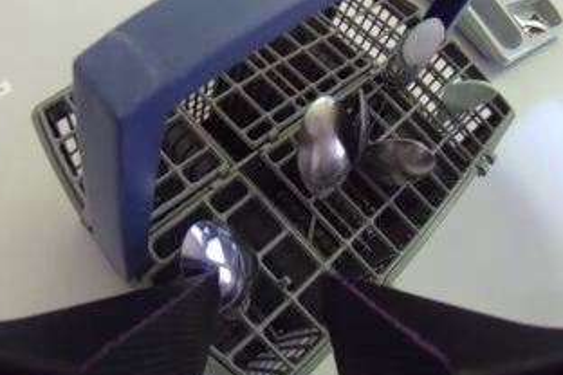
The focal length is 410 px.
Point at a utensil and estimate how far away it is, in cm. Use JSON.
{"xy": [399, 163], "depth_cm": 15.9}
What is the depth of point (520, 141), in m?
0.382
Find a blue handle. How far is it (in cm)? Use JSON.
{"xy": [203, 27], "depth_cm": 6.4}
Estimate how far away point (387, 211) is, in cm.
16.4
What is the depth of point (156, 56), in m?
0.062
